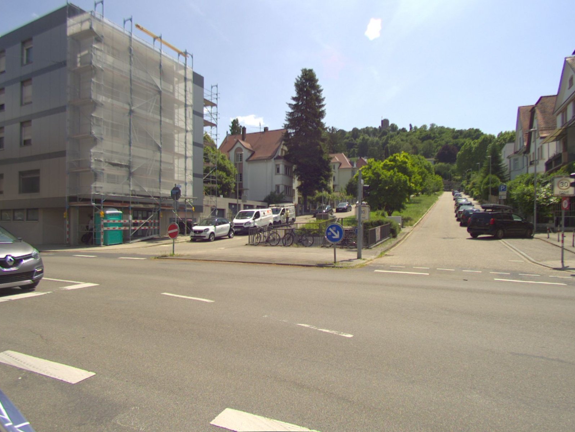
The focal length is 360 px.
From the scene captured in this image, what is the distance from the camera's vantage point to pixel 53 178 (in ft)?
73.5

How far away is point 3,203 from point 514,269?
30.5 metres

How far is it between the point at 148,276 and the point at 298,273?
13.5 ft

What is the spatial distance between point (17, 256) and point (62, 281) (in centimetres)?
135

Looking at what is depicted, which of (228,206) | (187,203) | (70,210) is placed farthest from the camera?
(228,206)

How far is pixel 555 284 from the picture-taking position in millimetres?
8479

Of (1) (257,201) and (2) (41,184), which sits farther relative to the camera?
(1) (257,201)

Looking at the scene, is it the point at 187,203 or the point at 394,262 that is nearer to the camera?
the point at 394,262

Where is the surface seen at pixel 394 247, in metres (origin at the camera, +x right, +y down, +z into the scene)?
(5.84, 1.66, 19.77)

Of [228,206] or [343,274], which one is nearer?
[343,274]

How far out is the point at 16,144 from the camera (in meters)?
24.5

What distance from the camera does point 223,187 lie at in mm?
49284

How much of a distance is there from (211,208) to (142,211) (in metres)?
9.15

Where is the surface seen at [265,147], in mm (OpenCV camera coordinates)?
(-3486, -10524, 56216)

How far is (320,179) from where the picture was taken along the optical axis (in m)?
53.0

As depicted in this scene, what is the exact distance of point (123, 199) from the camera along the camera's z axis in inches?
931

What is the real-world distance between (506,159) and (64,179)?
75626 millimetres

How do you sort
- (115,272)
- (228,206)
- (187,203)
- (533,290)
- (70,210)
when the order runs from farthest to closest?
(228,206) → (187,203) → (70,210) → (115,272) → (533,290)

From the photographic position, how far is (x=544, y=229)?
2511 cm

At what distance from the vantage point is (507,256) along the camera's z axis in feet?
47.0

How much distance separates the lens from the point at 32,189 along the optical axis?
23.4m

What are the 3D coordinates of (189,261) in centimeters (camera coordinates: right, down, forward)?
(-365, 164, 1323)

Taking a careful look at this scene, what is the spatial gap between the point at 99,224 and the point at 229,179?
2802cm
